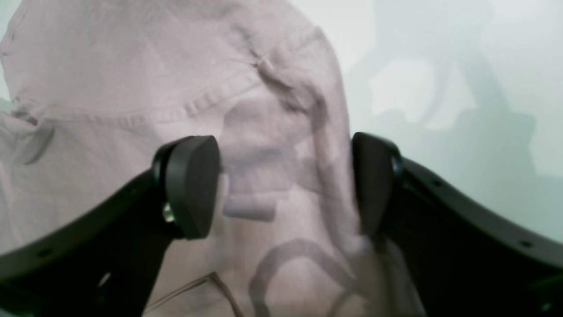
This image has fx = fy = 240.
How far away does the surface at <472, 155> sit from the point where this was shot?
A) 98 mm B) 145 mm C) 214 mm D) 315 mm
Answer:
A
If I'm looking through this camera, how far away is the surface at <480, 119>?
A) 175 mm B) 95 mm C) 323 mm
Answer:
B
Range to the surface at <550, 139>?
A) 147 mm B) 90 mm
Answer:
B
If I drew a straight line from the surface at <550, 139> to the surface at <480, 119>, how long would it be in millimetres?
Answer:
26 mm
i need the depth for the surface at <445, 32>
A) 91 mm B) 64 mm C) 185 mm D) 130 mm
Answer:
A
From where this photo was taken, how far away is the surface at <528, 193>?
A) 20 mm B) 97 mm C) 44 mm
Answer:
B
